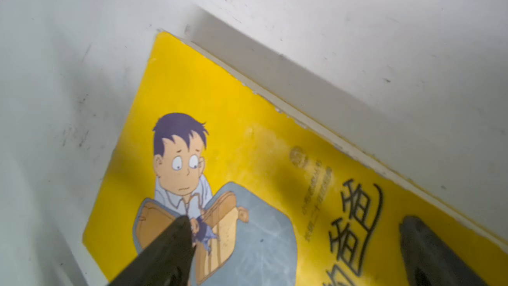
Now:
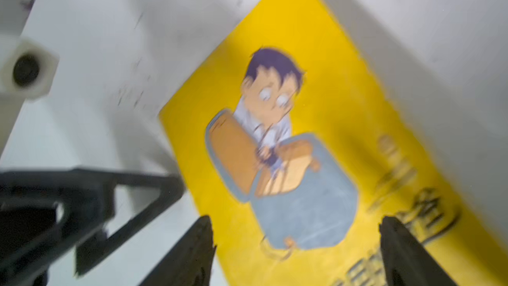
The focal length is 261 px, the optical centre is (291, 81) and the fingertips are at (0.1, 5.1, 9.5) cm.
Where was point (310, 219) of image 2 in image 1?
[257, 281]
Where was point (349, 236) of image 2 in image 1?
[299, 279]
